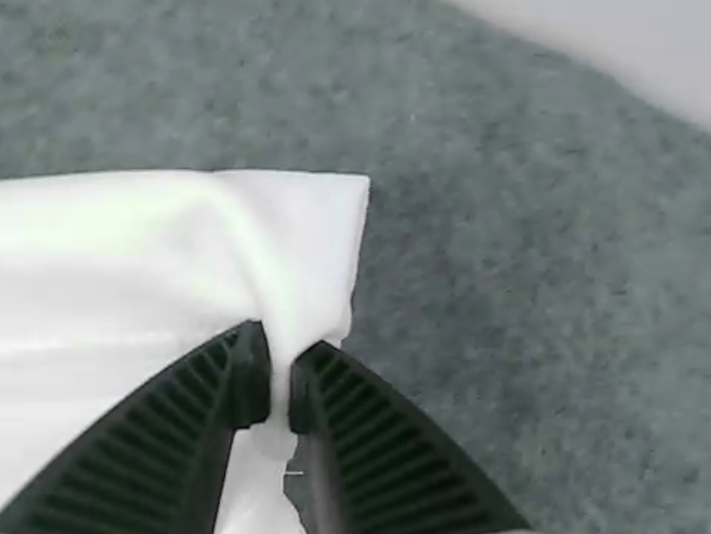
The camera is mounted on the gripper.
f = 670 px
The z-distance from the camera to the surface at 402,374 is 0.245 m.
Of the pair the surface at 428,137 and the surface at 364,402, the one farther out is the surface at 428,137.
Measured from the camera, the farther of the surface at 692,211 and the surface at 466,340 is the surface at 692,211.
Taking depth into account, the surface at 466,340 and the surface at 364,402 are 0.150 m apart.
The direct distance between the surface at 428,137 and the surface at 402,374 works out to 0.094 m.
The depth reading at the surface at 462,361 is 0.253 m.
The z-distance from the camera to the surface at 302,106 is 0.252 m.
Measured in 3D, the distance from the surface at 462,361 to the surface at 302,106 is 0.113 m.
